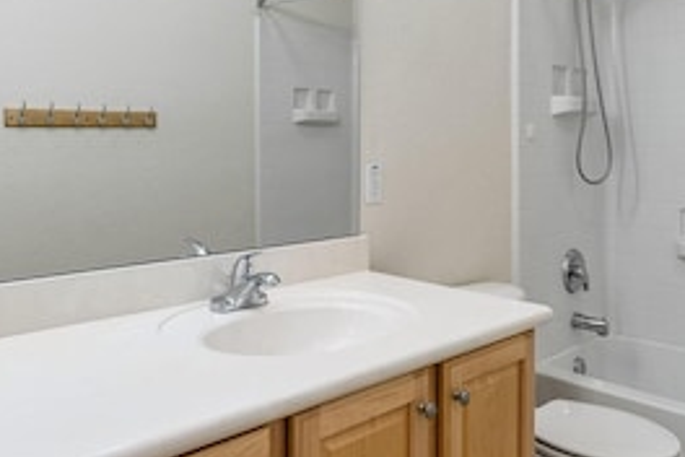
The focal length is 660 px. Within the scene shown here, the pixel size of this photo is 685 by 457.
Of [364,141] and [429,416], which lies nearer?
[429,416]

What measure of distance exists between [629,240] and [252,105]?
195cm

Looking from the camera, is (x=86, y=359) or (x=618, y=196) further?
(x=618, y=196)

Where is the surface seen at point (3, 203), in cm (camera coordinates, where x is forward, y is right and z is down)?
(123, -65, -5)

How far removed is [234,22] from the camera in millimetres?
1571

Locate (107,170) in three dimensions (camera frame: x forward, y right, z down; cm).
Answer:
(139, -51, -13)

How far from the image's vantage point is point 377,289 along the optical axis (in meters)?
1.67

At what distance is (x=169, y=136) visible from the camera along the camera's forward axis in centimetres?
149

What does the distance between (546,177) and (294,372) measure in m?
1.79

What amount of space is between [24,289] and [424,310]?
2.69ft

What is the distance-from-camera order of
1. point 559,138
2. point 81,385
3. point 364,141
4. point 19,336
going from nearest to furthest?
point 81,385 < point 19,336 < point 364,141 < point 559,138

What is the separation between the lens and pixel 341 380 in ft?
3.54

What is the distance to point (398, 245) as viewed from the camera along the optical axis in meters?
2.01

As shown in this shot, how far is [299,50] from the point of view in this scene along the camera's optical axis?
171 centimetres

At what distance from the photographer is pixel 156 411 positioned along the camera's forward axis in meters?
0.92

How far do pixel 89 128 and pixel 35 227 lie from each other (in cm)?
23

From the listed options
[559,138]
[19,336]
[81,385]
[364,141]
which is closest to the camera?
[81,385]

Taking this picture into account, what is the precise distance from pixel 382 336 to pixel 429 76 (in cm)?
101

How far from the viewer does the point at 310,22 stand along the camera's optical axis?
5.65ft

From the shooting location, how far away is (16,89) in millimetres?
1225

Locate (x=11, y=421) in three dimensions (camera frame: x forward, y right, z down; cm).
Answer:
(87, -43, 24)

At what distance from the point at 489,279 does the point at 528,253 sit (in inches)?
9.5
